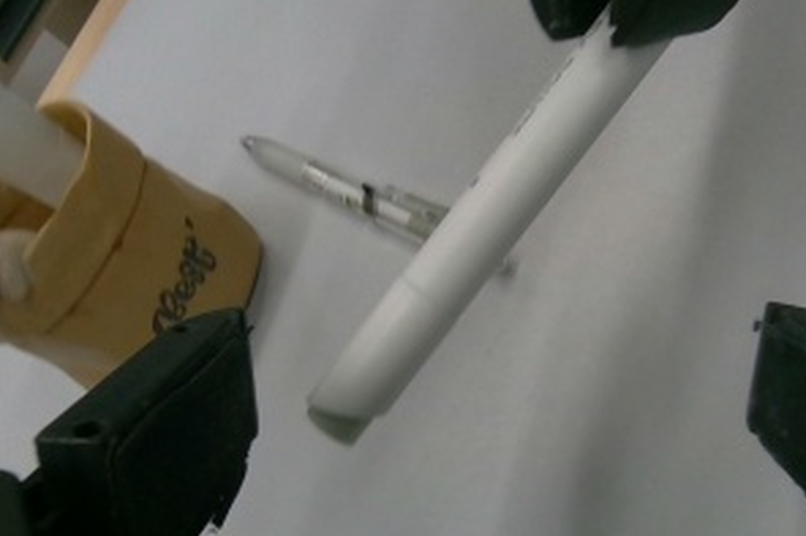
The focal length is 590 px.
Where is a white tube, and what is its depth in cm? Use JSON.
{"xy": [532, 164], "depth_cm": 9.6}
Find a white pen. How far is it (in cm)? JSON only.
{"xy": [404, 210], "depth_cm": 20.0}
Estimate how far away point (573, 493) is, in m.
0.151
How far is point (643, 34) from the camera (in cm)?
9.0
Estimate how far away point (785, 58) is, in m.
0.173
